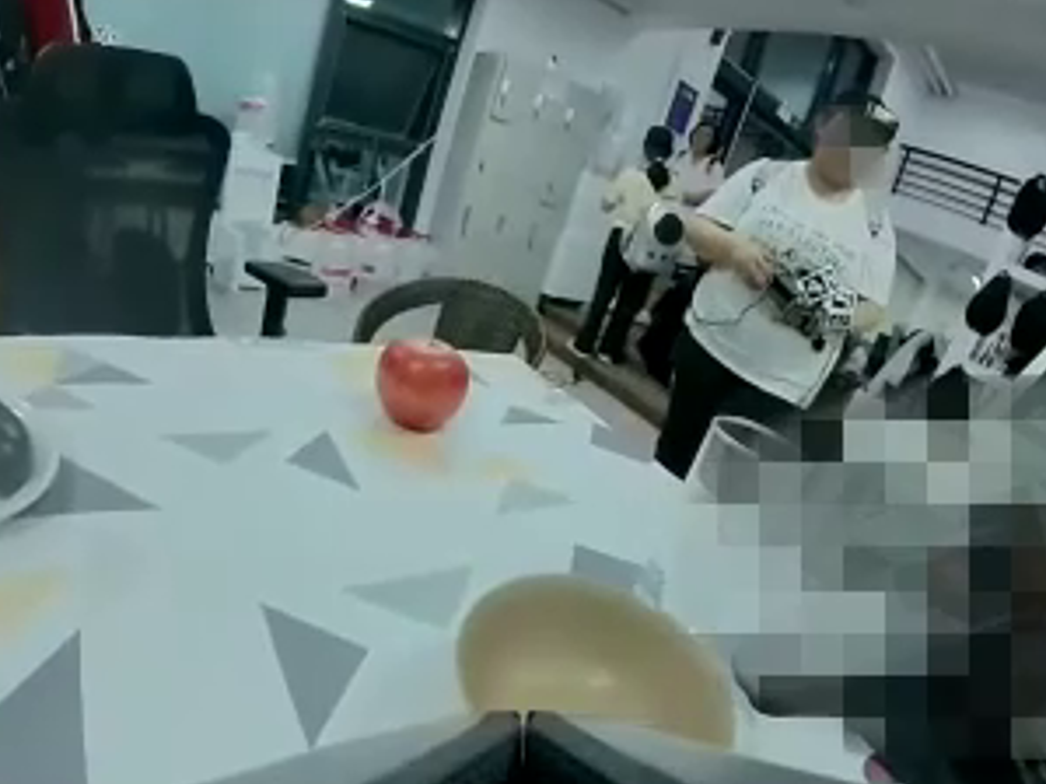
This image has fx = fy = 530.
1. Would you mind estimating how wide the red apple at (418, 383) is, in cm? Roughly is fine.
Probably around 7 cm.
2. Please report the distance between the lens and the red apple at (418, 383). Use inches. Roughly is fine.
Around 16 in.
